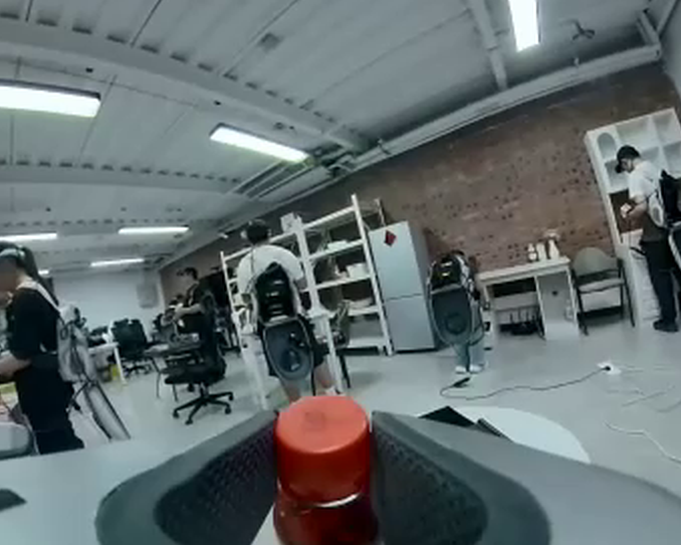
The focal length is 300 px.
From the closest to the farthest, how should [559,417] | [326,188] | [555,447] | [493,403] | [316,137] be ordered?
[555,447] < [559,417] < [493,403] < [316,137] < [326,188]

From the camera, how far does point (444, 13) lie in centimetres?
188.7

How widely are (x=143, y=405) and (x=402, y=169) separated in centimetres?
448.0

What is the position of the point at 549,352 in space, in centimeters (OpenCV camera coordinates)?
(179.5, 70.2, 231.1)

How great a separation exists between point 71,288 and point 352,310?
17.408 feet

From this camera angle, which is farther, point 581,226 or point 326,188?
point 326,188

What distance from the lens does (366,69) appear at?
2504mm

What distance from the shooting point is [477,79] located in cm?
292.0

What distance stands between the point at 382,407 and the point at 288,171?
323.6cm

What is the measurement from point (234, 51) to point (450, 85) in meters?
2.377

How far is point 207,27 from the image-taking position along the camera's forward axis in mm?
1597

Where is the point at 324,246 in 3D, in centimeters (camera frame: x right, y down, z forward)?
(-23.8, -39.0, 448.1)

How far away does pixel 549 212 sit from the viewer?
2.927m

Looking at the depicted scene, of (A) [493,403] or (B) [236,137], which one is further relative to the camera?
(B) [236,137]

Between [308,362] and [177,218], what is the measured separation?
4372 millimetres

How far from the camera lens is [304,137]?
140.35 inches

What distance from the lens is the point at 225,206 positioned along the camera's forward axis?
5096 millimetres

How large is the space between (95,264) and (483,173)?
663.2 centimetres

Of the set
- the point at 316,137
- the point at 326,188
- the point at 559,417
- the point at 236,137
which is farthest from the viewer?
the point at 326,188

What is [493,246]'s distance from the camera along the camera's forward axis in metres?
3.315

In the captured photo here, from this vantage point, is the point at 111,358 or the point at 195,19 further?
the point at 111,358

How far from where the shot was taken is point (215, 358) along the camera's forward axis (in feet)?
9.046

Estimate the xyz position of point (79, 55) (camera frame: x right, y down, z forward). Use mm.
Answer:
(-1607, -1335, 1226)
